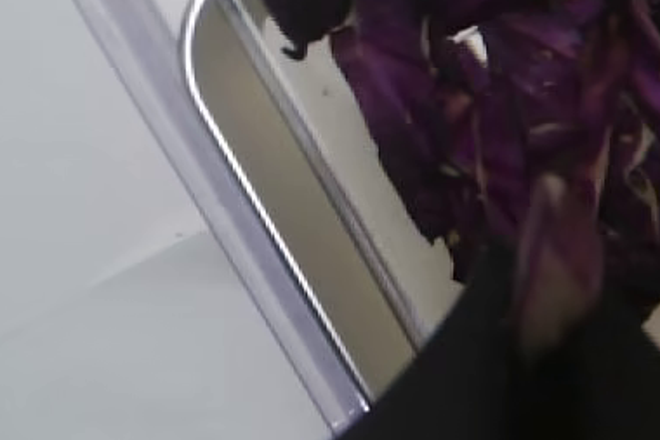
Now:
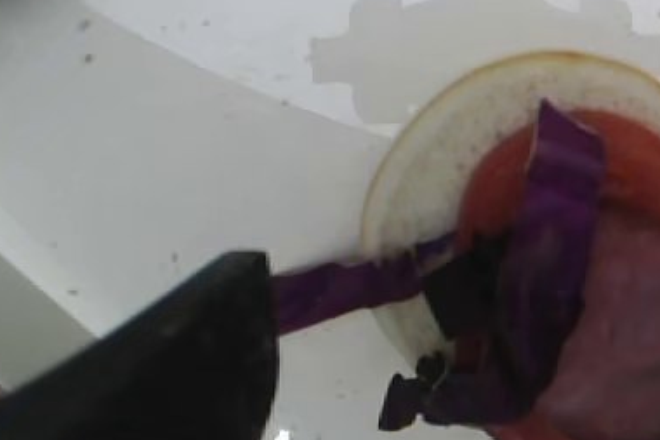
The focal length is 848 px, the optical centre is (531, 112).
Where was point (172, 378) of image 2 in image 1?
on the gripper
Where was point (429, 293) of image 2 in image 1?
out of view
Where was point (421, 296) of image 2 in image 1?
out of view
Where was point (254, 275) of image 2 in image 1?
on the gripper
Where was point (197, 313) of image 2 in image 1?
on the gripper
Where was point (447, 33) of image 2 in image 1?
out of view
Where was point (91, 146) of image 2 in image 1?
out of view
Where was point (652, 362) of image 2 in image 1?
out of view
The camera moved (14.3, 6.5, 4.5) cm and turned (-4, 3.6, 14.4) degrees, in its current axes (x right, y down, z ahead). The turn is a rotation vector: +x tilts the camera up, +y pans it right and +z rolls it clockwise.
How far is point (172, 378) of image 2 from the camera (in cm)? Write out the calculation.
In image 1: it moves with the camera, so can't triangulate
Estimated depth ≈ 9.0 cm
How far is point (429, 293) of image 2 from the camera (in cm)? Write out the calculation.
In image 1: out of view, so can't triangulate
Estimated depth ≈ 19.0 cm
